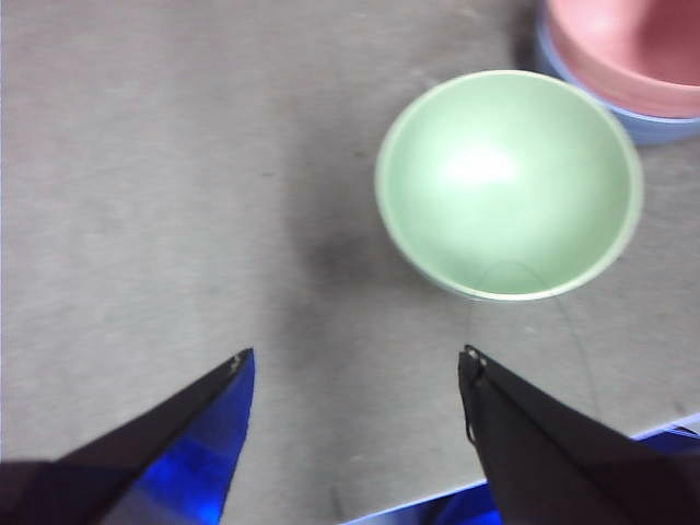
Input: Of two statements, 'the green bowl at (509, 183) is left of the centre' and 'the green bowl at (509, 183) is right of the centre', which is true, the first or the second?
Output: The second
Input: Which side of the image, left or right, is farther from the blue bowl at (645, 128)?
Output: Left
